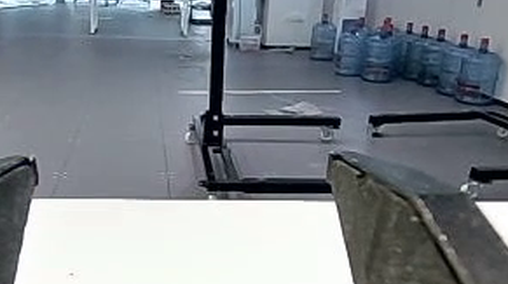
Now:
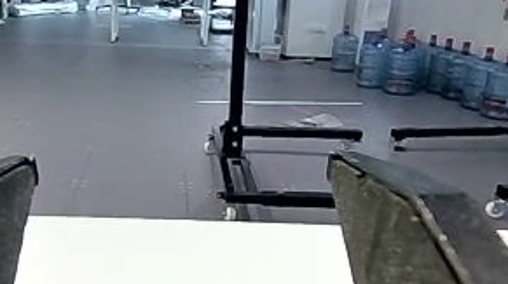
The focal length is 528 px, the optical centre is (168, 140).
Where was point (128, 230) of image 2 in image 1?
[111, 213]
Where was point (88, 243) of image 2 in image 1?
[71, 225]
